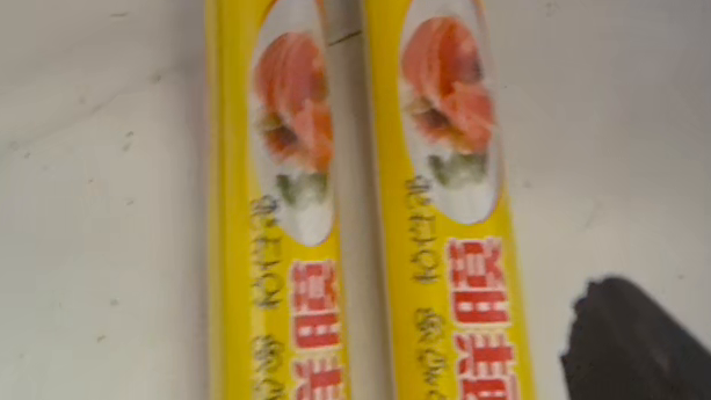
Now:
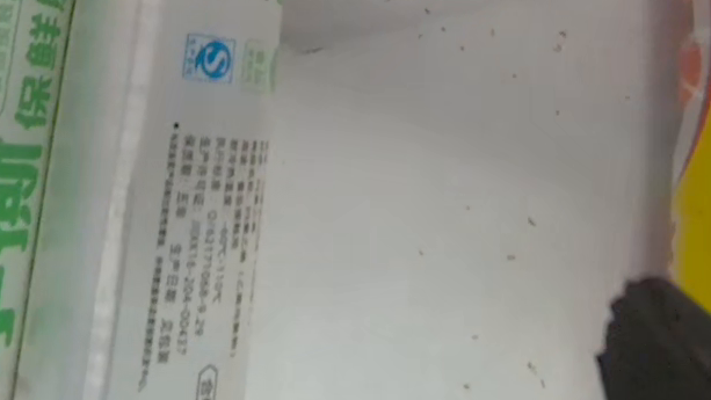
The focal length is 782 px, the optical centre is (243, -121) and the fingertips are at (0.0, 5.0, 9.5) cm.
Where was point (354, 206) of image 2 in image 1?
out of view
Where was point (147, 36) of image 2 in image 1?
out of view
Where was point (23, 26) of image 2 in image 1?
out of view
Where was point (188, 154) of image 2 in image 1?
out of view
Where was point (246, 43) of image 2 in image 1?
out of view
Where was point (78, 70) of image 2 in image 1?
out of view
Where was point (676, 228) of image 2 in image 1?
[209, 276]
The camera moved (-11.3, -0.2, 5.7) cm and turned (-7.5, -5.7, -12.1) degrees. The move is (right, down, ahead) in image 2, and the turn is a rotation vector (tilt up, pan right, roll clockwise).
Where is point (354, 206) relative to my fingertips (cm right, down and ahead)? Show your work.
In image 1: out of view, so can't triangulate
Depth ~ 20.1 cm
Right of the camera ~ 2.9 cm
Down from the camera ~ 7.9 cm
Offset = (right, down, depth) - fingertips = (2.9, 7.9, 20.1) - (0.0, 5.0, 9.5) = (2.9, 2.9, 10.6) cm
Would the fingertips close on that exact spot? no
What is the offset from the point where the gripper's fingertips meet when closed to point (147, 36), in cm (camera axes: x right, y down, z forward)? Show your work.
In image 1: out of view, so can't triangulate
Depth ~ 16.4 cm
Right of the camera ~ -2.0 cm
Down from the camera ~ 3.1 cm
Offset = (right, down, depth) - fingertips = (-2.0, 3.1, 16.4) - (0.0, 5.0, 9.5) = (-2.0, -1.9, 6.9) cm
Would the fingertips close on that exact spot? no
